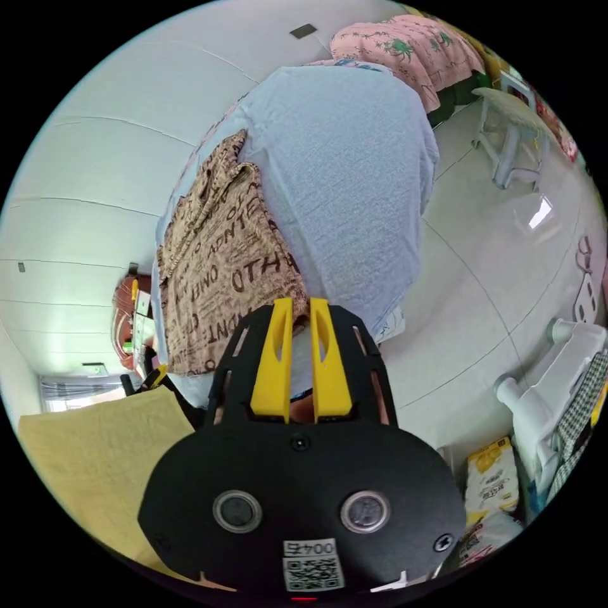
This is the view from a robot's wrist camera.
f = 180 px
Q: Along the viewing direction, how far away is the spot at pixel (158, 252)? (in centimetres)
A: 57.9 cm
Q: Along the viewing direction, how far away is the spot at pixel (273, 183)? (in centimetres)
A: 24.4 cm
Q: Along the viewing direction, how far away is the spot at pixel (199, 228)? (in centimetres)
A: 38.6 cm
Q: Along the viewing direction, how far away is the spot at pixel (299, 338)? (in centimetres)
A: 20.3 cm
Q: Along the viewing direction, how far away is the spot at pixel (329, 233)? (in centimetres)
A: 18.8 cm
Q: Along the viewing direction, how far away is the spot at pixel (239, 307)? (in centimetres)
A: 26.4 cm
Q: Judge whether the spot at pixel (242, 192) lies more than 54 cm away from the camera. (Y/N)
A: N
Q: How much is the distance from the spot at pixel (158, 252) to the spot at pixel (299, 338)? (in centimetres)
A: 78.1 cm
